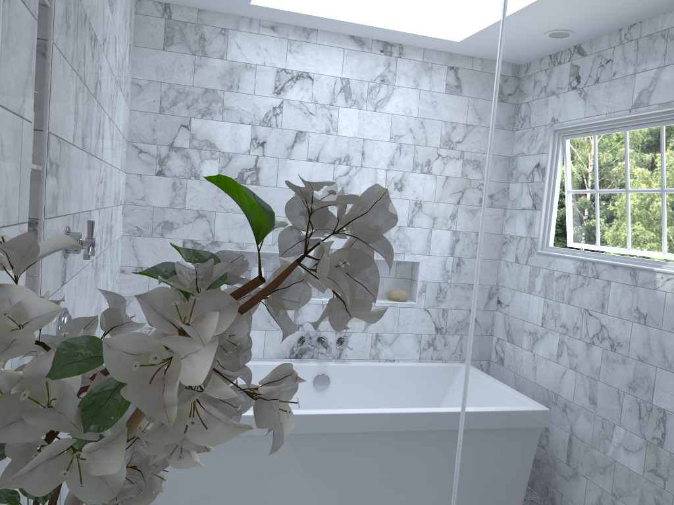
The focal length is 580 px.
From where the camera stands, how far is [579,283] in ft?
14.5

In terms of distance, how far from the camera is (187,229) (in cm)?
531

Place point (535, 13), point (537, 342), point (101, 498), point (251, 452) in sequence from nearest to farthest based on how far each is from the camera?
point (101, 498)
point (251, 452)
point (537, 342)
point (535, 13)

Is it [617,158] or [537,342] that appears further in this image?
[617,158]

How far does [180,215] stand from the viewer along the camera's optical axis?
5.35 metres

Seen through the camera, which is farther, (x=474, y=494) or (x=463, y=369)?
(x=463, y=369)

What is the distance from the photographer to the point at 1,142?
3.74 meters

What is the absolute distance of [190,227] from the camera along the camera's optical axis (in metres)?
5.32

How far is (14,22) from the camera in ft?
12.7

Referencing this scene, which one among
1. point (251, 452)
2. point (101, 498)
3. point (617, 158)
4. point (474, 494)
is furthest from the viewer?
point (617, 158)

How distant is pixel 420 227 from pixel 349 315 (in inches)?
196

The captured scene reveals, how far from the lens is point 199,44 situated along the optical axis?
18.8ft

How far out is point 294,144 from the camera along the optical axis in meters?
5.58

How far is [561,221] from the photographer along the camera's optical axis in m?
12.0

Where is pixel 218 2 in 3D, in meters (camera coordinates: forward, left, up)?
(5.67, 1.15, 2.43)

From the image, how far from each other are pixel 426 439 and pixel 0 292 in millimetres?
3726

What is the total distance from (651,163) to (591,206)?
1.77ft

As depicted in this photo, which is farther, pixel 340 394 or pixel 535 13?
pixel 535 13

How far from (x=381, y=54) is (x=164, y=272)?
574 centimetres

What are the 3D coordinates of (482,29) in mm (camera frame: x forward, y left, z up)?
(5421, -1348, 2069)

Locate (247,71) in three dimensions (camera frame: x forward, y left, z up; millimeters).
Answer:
(5725, 881, 1778)

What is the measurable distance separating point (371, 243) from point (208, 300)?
12cm

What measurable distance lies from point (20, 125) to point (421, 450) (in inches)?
133
